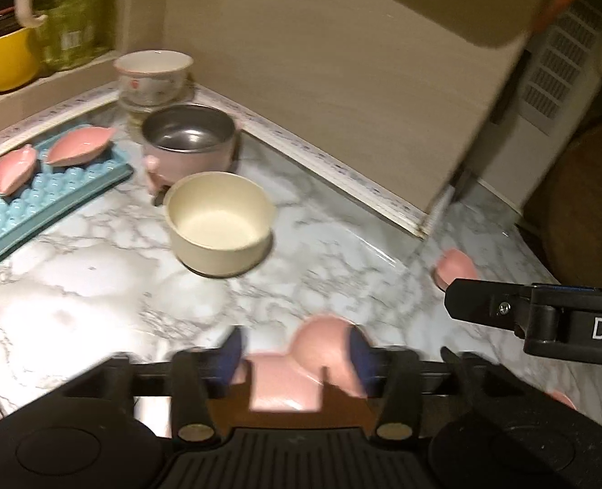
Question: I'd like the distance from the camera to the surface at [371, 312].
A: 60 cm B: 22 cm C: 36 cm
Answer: C

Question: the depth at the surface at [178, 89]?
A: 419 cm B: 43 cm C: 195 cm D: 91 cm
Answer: B

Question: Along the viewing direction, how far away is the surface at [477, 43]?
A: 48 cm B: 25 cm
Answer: B

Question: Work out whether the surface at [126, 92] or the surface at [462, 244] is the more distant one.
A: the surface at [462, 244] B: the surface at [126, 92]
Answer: A

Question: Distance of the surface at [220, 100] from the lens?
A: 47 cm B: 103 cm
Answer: A

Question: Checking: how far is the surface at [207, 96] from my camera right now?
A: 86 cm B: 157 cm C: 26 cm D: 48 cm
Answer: D

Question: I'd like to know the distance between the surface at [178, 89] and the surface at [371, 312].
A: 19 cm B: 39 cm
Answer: B

